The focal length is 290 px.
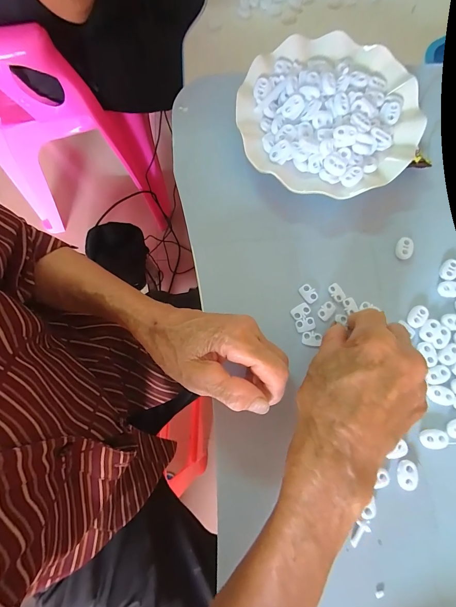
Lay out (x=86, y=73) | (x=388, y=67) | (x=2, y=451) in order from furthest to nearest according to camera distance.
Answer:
1. (x=86, y=73)
2. (x=388, y=67)
3. (x=2, y=451)

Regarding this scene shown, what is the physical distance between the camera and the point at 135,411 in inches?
16.19

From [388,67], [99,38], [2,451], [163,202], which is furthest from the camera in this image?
[163,202]

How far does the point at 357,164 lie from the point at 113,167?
43.43 inches

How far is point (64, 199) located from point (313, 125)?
4.519 ft

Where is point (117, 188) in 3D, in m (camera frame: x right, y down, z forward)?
(-0.455, -0.474, 1.197)

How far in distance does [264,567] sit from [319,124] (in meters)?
0.349

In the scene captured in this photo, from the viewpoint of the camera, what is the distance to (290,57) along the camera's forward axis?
0.302 m

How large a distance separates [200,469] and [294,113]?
86.9 centimetres

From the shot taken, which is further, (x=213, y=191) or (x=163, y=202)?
(x=163, y=202)

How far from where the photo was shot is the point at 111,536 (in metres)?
0.360

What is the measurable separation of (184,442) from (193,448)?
83mm

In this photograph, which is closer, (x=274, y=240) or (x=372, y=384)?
(x=372, y=384)

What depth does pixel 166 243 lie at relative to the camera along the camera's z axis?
1.059 metres

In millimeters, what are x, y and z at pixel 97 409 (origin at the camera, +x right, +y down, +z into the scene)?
(-135, 110, 300)

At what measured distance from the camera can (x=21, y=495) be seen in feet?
0.682

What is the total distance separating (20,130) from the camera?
734 mm

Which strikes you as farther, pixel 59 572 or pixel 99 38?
pixel 99 38

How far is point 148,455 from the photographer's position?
0.404 metres

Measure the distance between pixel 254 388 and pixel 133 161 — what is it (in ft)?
2.647

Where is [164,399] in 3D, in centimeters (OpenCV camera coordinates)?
(-9.1, 13.7, 41.4)

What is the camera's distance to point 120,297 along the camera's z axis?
0.258 metres

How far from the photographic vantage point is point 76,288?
27.5 centimetres
